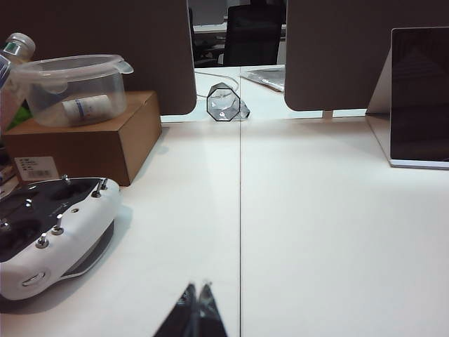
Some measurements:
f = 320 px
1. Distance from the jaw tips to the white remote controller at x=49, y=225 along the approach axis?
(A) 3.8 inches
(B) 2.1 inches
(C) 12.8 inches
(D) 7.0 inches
(D)
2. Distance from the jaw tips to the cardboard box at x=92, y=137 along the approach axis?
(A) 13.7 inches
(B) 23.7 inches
(A)
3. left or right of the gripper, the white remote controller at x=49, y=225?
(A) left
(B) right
(A)
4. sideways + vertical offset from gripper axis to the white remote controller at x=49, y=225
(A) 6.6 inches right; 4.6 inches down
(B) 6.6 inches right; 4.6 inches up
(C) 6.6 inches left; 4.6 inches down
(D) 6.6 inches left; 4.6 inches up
(C)
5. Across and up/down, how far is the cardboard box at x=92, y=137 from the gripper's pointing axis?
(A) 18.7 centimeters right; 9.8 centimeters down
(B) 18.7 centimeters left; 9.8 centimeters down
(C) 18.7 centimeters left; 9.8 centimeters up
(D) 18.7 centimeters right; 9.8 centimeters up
(B)
